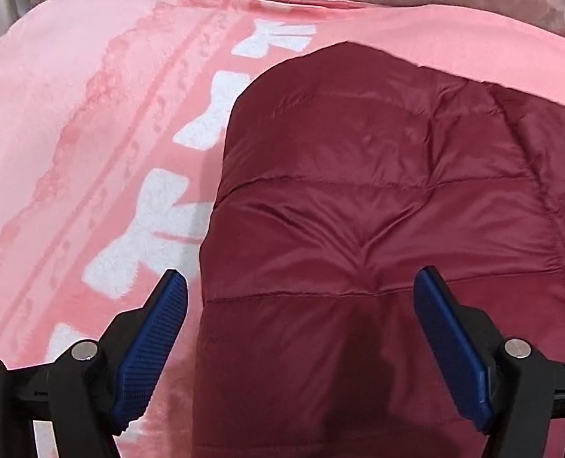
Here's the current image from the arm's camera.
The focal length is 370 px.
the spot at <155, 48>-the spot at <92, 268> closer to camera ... the spot at <92, 268>
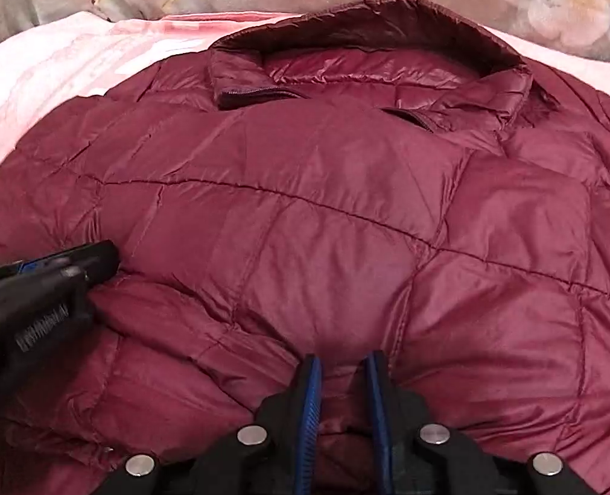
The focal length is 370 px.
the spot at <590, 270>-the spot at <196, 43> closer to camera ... the spot at <590, 270>
